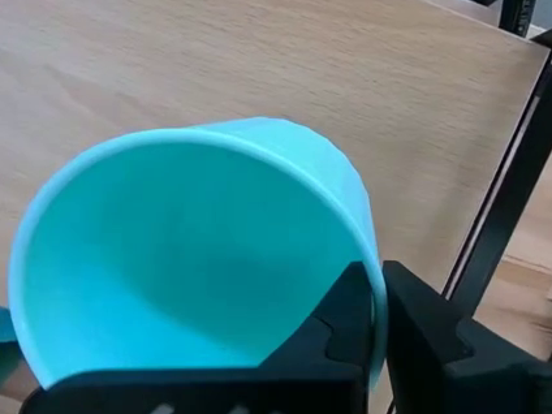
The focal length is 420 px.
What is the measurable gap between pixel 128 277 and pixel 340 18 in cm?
12.8

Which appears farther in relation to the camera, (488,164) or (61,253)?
(488,164)

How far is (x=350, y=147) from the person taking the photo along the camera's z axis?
0.182 metres

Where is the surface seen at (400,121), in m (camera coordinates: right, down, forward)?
(0.054, -0.037, 0.175)

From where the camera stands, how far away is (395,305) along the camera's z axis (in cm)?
8.1

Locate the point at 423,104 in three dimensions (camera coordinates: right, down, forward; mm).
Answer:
(63, -44, 172)

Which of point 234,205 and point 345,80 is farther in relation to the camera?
point 345,80

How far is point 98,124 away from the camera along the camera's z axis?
7.95 inches

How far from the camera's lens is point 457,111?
0.555 ft

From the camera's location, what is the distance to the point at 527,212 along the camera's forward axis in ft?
1.035

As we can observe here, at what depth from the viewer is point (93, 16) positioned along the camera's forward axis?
19.3 centimetres

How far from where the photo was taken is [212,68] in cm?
18.8

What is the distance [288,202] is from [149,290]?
0.160 ft

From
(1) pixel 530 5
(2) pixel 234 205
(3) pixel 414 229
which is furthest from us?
(1) pixel 530 5

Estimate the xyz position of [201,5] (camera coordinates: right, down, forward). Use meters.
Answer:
(-0.031, -0.086, 0.184)

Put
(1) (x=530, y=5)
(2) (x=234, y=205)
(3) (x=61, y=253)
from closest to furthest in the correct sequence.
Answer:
(3) (x=61, y=253)
(2) (x=234, y=205)
(1) (x=530, y=5)

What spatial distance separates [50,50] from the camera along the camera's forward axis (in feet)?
0.652

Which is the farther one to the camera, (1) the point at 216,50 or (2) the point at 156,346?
(1) the point at 216,50

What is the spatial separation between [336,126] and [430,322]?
0.414 ft

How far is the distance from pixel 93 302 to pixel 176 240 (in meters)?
0.029

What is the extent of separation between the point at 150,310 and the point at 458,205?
0.131 metres

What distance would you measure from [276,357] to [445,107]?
146 millimetres

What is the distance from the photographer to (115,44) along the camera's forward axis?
0.637 feet
